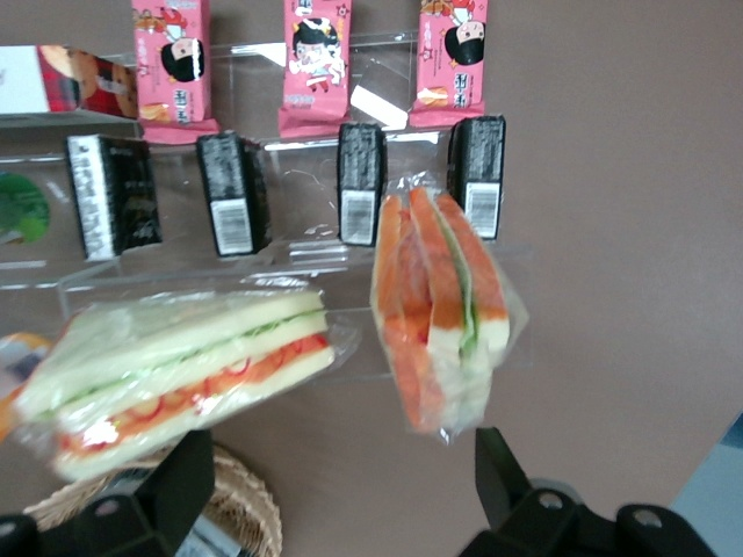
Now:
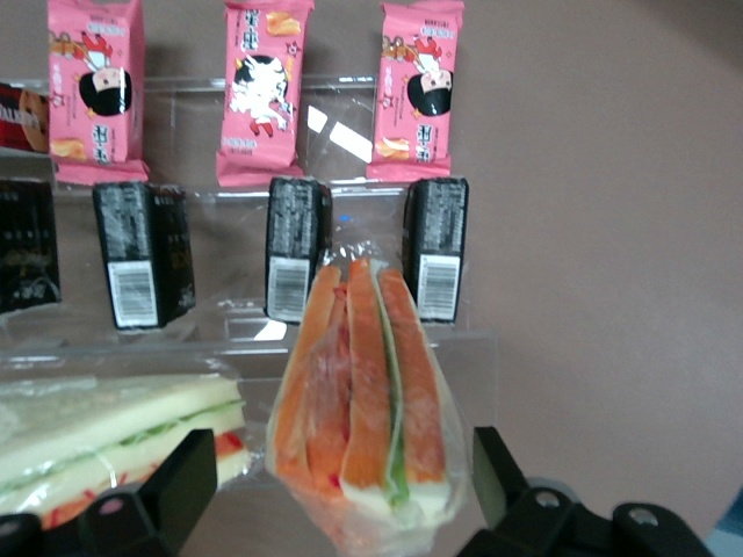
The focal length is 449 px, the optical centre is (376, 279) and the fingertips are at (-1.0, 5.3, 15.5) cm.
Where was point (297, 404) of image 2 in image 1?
[390, 285]
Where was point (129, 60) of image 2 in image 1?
[201, 31]
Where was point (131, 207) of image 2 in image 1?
[227, 154]
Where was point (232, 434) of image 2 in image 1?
[319, 335]
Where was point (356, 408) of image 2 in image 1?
[433, 284]
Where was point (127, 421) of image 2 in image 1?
[247, 318]
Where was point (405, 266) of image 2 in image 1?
[453, 194]
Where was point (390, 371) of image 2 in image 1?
[456, 258]
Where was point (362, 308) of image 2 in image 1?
[426, 221]
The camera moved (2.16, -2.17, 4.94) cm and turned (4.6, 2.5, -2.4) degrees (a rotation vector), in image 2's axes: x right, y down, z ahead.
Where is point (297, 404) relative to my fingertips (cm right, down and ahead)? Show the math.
Same point in image 1: (390, 285)
Lens distortion: small
Corrected for the turn = (390, 285) rotated by (-4.6, -2.5, 2.4) degrees = (369, 321)
Disparity in y = 321 - 404 = -83 px
Pixels from centre = 321 - 279 = 42 px
Depth = (focal length · move down - pixels from centre · move ahead) / disparity = (449 · (-2.17) - 42 · 4.94) / (-83) = (-974.33 - 207.48) / (-83) = -1181.81 / (-83) = 14.2 cm
Right of the camera = (x - centre x) · depth / focal length = (297 - 376) · 14.2 / 449 = -2.5 cm
Down from the camera = (y - centre y) · depth / focal length = (404 - 279) · 14.2 / 449 = 4.0 cm
Offset = (right, down, depth) - fingertips = (-2.5, 4.0, 14.2) - (-1.0, 5.3, 15.5) = (-1.5, -1.3, -1.3) cm
Would the fingertips close on that exact spot? maybe
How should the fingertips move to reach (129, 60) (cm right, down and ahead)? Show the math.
Same point in image 1: (201, 31)
Lens distortion: small
Corrected for the turn = (201, 31) rotated by (-4.6, -2.5, 2.4) degrees = (195, 65)
Disparity in x = 195 - 129 = 66 px
Pixels from centre = 195 - 376 = -181 px
Depth = (focal length · move right - pixels from centre · move ahead) / disparity = (449 · 2.16 - (-181) · 4.94) / 66 = (969.84 - (-894.14)) / 66 = 1863.98 / 66 = 28.2 cm
Right of the camera ≈ -15.7 cm
Down from the camera ≈ -13.9 cm
Offset = (right, down, depth) - fingertips = (-15.7, -13.9, 28.2) - (-1.0, 5.3, 15.5) = (-14.7, -19.2, 12.7) cm
Would the fingertips close on that exact spot? no
